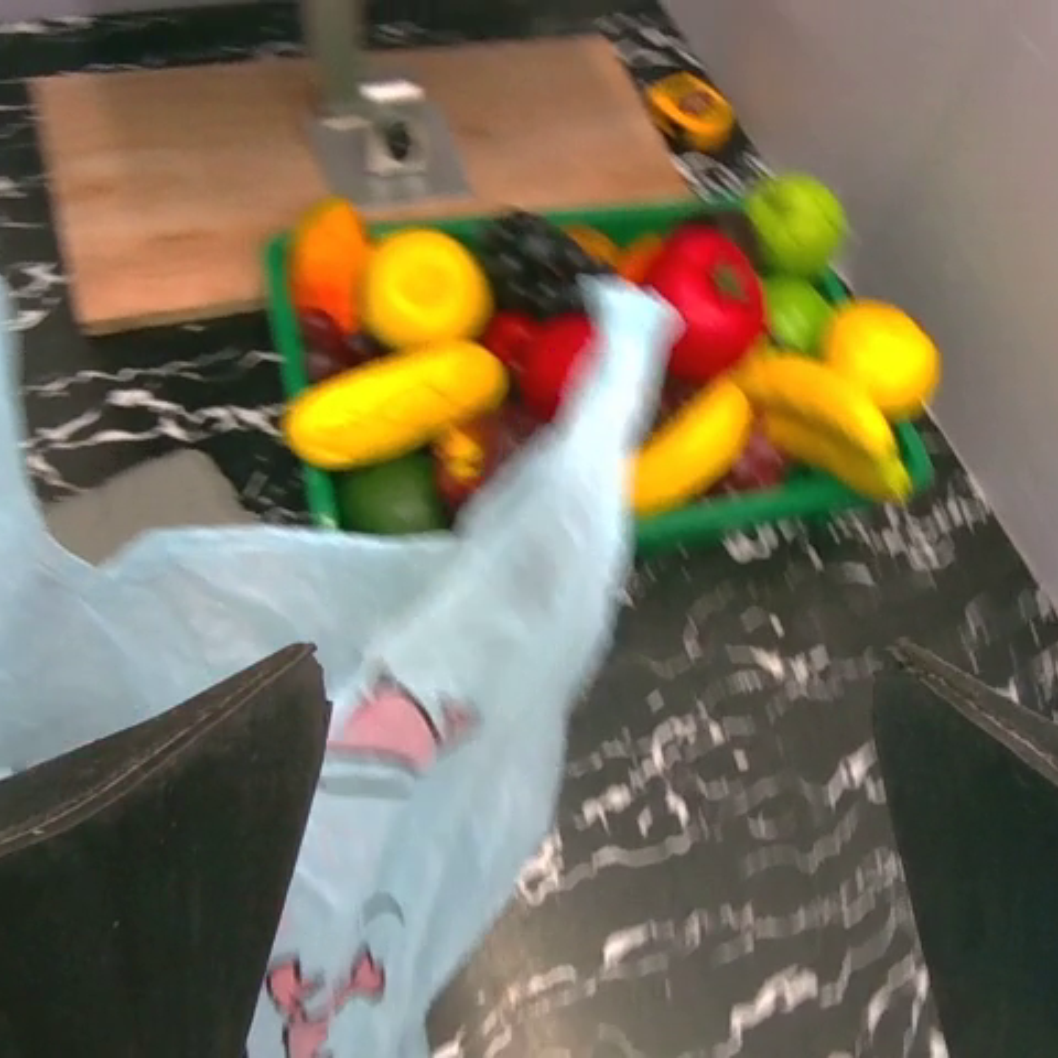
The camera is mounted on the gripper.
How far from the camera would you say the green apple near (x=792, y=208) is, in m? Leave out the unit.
0.613

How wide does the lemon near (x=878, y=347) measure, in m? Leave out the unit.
0.076

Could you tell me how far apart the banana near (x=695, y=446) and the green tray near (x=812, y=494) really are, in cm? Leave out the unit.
8.4

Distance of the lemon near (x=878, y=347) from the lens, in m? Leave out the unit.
0.567

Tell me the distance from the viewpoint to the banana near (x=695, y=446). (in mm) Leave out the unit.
540

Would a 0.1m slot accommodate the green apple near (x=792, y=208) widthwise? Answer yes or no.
Yes

